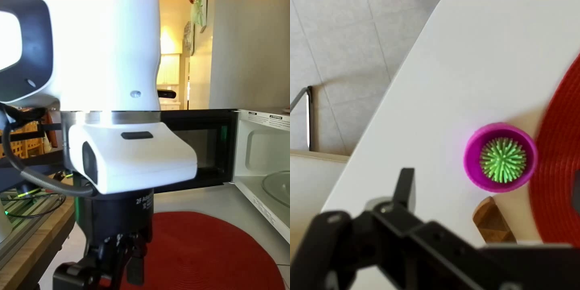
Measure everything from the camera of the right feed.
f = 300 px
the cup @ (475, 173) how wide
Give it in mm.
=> around 58 mm
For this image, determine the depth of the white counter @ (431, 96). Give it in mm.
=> around 253 mm
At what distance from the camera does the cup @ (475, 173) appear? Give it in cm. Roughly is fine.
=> around 25 cm
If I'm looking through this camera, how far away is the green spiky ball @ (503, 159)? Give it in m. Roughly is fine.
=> around 0.24 m
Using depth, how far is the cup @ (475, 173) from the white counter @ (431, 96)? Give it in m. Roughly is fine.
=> around 0.08 m
